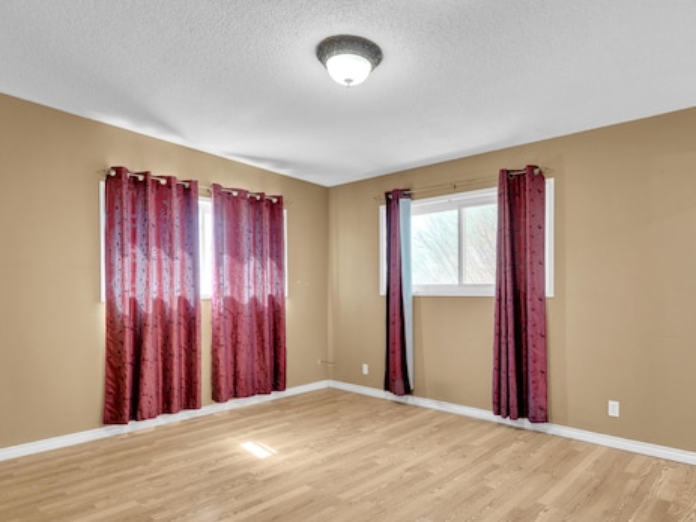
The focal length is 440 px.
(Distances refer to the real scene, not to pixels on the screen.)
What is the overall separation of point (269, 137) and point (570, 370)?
3271 mm

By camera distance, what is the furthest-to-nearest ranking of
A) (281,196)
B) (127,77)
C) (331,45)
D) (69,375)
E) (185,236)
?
(281,196)
(185,236)
(69,375)
(127,77)
(331,45)

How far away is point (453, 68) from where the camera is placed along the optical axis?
2.68 meters

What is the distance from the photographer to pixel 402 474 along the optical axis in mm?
2784

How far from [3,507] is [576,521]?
311 centimetres

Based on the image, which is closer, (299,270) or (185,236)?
(185,236)

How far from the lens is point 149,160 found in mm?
4011

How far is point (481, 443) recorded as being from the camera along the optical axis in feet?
11.0

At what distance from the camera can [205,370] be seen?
4284 mm

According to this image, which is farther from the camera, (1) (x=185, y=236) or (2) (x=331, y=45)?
(1) (x=185, y=236)

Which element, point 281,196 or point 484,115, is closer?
point 484,115

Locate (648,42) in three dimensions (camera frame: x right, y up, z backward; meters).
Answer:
(1.63, 1.18, -2.32)

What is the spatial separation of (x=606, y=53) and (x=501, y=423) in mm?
2989

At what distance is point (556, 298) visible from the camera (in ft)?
11.9

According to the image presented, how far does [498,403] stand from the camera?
380 centimetres

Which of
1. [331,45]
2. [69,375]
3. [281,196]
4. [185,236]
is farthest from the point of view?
[281,196]

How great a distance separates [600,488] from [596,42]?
2596mm

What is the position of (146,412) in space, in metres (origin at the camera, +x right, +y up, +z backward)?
(-1.68, -1.28, -3.71)

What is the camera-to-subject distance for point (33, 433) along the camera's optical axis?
3270mm

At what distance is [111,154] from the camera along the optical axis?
3.79 meters

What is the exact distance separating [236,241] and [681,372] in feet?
13.1

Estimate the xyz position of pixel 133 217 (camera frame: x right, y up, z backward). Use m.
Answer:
(-1.78, 0.35, -3.79)

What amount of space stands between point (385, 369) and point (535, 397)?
1723 millimetres
